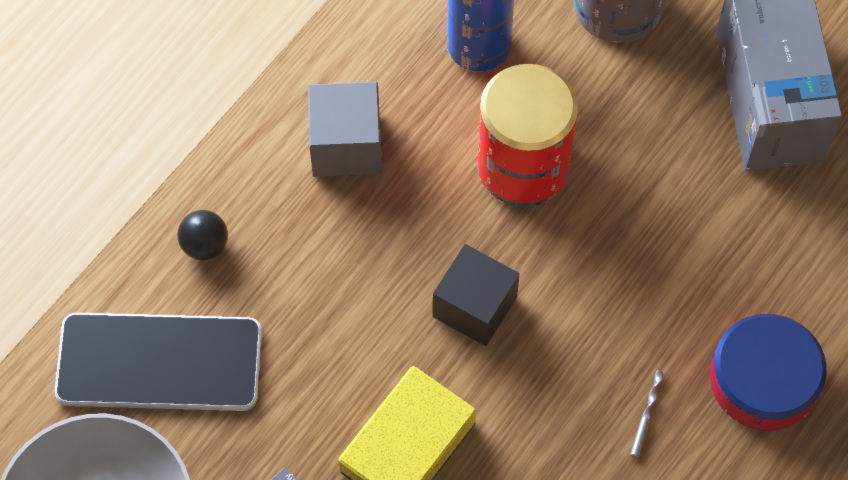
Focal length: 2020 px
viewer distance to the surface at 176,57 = 7.8 feet
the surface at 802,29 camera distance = 5.2 feet
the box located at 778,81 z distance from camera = 5.2 feet
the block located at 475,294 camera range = 5.0 feet
